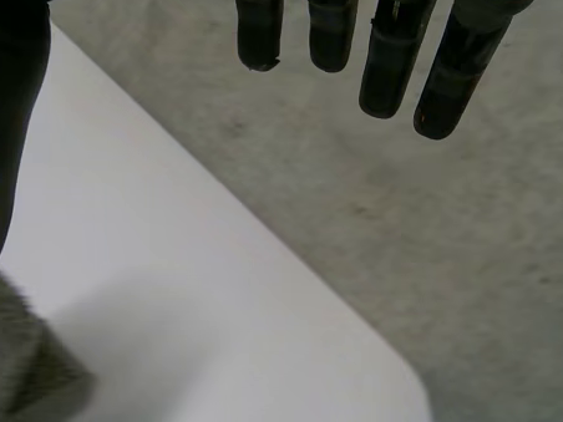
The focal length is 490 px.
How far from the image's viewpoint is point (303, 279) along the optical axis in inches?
25.39

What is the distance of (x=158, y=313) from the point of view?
1.183 feet

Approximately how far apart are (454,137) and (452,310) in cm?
23.5

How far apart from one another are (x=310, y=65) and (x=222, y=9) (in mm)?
139

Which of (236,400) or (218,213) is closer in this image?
(236,400)

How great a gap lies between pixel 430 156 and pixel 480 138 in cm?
6.1

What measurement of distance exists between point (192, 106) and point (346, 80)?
213mm

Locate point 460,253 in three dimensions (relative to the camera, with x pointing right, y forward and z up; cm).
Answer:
(23.5, 67.0, -5.7)

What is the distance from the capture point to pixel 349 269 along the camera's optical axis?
70.2 centimetres

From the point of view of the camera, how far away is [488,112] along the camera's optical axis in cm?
62.7

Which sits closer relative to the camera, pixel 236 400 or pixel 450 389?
pixel 236 400

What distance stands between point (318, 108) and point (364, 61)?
0.08 m

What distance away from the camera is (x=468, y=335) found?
69.2cm

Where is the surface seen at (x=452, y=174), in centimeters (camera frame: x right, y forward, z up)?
(21.7, 65.0, 4.5)

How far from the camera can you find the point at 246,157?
0.69 m

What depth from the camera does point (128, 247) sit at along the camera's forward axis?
0.41 metres

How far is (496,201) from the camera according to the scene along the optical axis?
64.8cm

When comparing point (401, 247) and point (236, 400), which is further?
point (401, 247)

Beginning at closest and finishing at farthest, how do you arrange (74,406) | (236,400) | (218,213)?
(74,406) → (236,400) → (218,213)

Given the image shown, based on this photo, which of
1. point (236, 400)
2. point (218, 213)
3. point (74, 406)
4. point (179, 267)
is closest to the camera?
point (74, 406)

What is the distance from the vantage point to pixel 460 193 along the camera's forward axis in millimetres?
653

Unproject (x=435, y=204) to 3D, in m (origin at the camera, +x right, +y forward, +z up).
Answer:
(0.199, 0.662, 0.007)

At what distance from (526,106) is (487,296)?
0.25 metres
